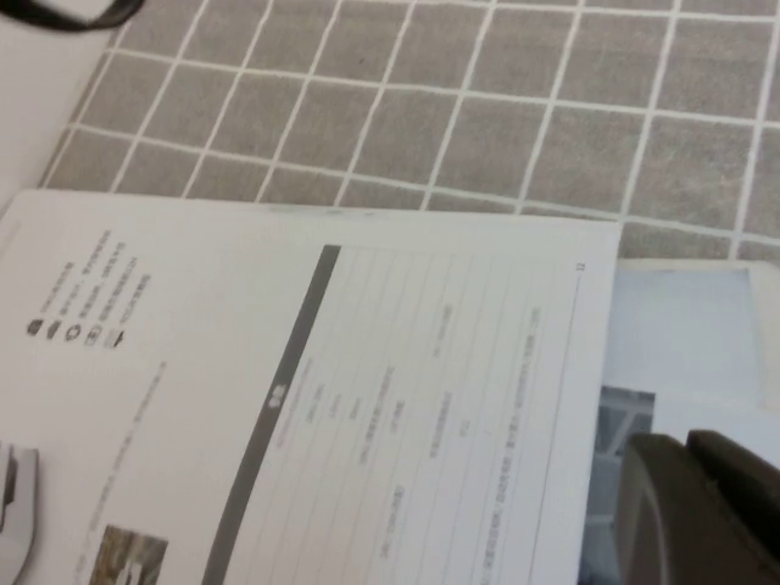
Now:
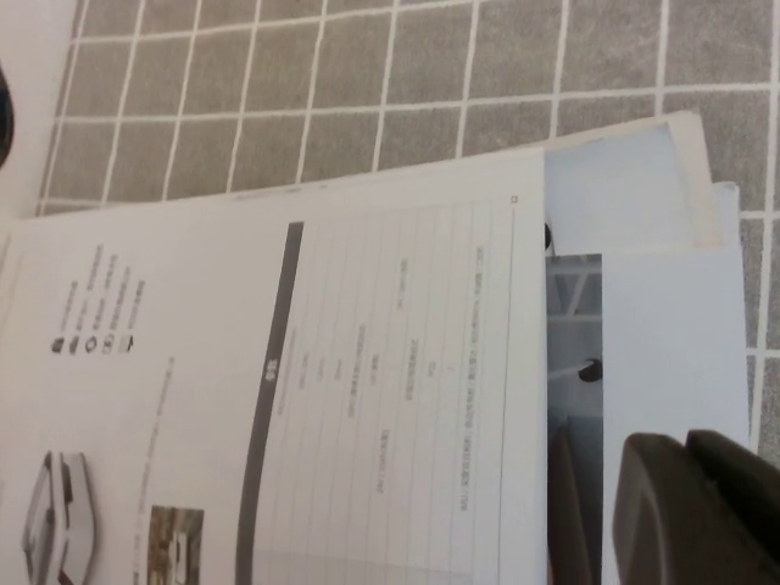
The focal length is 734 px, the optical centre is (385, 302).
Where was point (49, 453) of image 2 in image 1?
out of view
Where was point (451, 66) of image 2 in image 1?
[512, 162]
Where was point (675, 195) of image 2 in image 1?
[746, 350]
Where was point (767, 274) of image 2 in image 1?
out of view
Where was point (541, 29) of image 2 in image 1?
[616, 146]
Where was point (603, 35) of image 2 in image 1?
[683, 167]
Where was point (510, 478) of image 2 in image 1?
out of view
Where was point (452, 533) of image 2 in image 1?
out of view
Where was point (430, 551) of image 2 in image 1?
out of view
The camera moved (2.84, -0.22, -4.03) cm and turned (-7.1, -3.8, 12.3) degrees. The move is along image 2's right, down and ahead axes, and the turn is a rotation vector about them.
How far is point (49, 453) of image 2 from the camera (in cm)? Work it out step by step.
In image 1: out of view, so can't triangulate
Estimated depth ≈ 36.6 cm
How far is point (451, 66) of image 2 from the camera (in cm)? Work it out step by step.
In image 1: (512, 162)
Lens distortion: small
With the camera's turn undone = (512, 162) rotated by (7.1, 3.8, -12.3) degrees = (523, 32)
Parallax in x = 523 - 451 = 72 px
Pixels from centre = 523 - 385 = 138 px
Depth = (focal length * move right - pixels from centre * move ahead) / parallax = (734 * 2.84 - 138 * (-4.03)) / 72 = (2084.56 - (-556.14)) / 72 = 2640.7 / 72 = 36.7 cm
